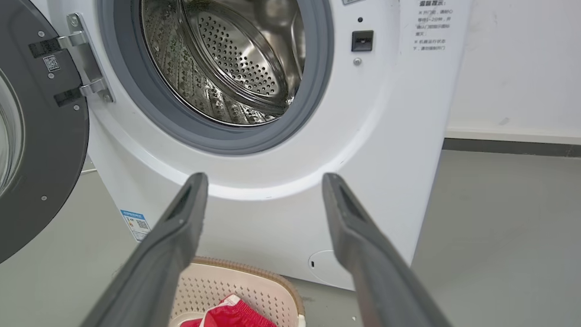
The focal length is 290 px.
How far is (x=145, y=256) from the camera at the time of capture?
7.2cm

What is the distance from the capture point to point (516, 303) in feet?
1.884

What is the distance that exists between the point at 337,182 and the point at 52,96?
47.4 centimetres

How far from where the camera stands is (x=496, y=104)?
2.900ft

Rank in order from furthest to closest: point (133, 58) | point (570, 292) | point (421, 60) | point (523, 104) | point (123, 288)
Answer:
point (523, 104) → point (570, 292) → point (133, 58) → point (421, 60) → point (123, 288)

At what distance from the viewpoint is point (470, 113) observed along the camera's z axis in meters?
0.916

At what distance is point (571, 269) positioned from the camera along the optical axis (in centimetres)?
62.1

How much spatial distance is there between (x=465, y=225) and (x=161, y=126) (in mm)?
716

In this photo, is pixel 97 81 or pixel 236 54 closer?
pixel 97 81

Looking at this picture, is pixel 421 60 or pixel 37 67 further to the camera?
pixel 37 67

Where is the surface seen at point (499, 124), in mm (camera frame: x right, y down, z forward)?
(603, -114, 914)

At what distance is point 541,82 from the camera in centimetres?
82.7

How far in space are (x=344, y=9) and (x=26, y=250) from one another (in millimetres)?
998

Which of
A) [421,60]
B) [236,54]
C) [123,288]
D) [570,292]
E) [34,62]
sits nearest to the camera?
[123,288]

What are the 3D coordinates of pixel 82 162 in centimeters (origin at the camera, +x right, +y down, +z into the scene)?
(-34.4, -0.2, 45.1)

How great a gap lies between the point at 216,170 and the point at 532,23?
2.749 ft

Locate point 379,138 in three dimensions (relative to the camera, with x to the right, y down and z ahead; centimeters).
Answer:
(10.8, -3.1, 37.8)

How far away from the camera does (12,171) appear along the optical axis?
0.368 m

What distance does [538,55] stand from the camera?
2.605 feet

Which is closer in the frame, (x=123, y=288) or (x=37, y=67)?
(x=123, y=288)

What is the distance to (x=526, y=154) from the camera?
3.097ft

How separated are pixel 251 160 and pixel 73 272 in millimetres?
591

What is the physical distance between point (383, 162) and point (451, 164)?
0.652 metres
